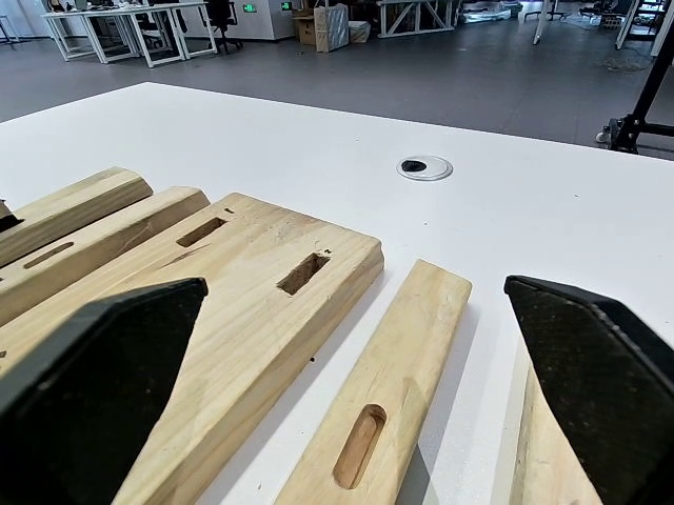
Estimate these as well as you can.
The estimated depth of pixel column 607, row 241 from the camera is 23.5 cm.
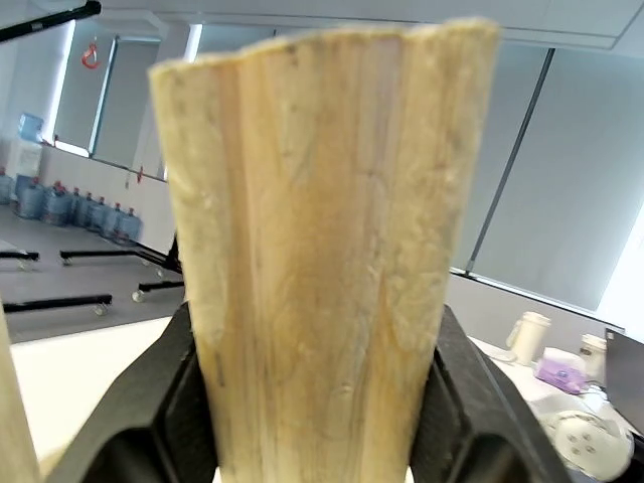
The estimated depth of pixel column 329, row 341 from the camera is 5.7 cm.
